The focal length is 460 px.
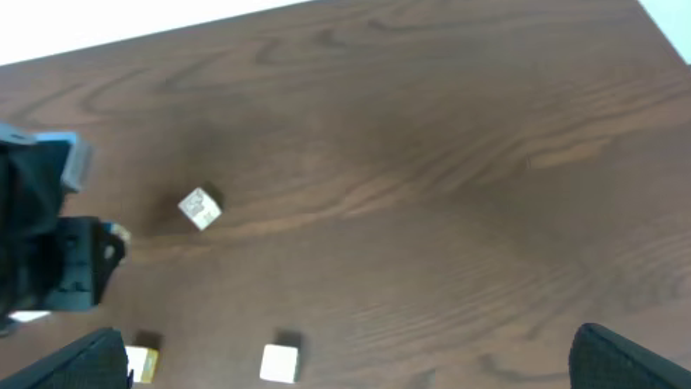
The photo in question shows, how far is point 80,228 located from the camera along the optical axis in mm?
315

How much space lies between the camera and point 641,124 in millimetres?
570

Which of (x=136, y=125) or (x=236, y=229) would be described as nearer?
(x=236, y=229)

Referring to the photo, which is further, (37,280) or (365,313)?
(365,313)

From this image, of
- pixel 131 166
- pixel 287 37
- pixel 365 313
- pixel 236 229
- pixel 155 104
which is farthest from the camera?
pixel 287 37

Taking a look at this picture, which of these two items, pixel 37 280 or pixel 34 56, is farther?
pixel 34 56

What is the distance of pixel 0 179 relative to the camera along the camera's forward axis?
9.05 inches

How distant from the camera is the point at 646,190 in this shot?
1.742ft

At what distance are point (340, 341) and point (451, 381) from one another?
11.6 cm

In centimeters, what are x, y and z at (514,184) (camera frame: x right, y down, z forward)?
(19.9, -1.2, 53.8)

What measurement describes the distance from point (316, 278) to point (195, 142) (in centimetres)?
23.7

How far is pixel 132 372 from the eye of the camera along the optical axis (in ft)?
1.387

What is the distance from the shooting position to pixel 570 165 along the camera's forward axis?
0.548 meters

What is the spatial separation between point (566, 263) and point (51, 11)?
2.360ft

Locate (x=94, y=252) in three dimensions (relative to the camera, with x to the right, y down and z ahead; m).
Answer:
(-0.177, 0.041, 0.319)

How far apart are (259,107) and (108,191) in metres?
0.212

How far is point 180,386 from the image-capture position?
1.480 ft

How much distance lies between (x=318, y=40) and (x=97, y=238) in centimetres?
43.2

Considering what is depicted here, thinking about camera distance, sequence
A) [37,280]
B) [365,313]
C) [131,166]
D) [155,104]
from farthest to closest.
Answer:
1. [155,104]
2. [131,166]
3. [365,313]
4. [37,280]

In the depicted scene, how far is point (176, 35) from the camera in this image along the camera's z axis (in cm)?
65.6

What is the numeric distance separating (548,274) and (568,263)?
2.7cm

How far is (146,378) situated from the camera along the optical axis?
0.441 metres

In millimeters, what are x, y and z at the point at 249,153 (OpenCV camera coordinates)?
(-119, -51, 565)
